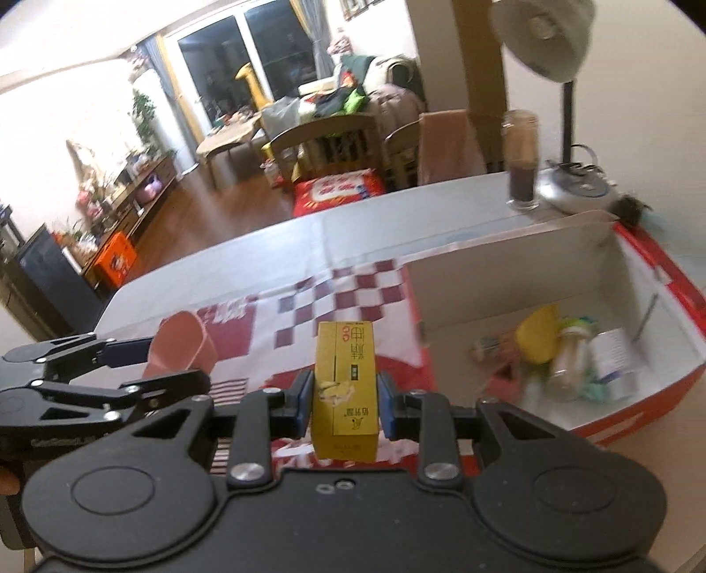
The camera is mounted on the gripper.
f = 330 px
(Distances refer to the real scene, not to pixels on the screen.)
point-to-point distance pixel (271, 174)–pixel (399, 97) ... 1.42 meters
range offset pixel (271, 174) behind pixel (399, 97) ... 1.04 meters
sensor-to-pixel (361, 533) distance ... 0.04 meters
depth reading for pixel (96, 359) ... 0.19 meters
pixel (230, 95) depth from viewpoint ... 3.84 meters
lens-to-pixel (172, 127) distance ... 3.70 meters
